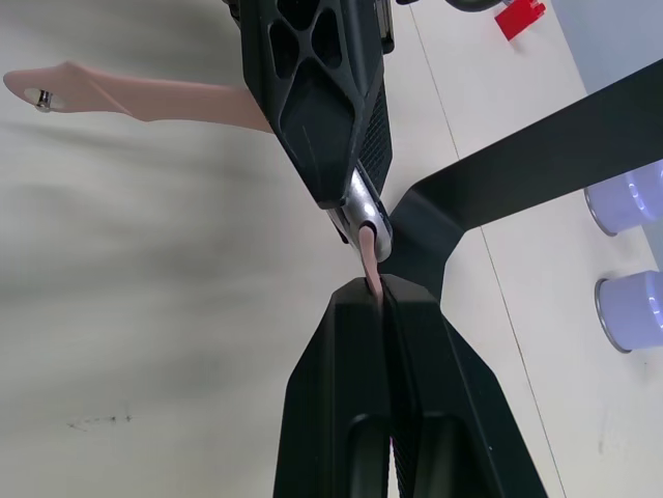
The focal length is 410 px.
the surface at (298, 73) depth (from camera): 82 mm
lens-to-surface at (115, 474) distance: 126 mm
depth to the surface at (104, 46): 168 mm
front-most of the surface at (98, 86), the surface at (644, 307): the surface at (98, 86)
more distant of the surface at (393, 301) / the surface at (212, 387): the surface at (212, 387)
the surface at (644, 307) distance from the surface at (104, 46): 451 mm
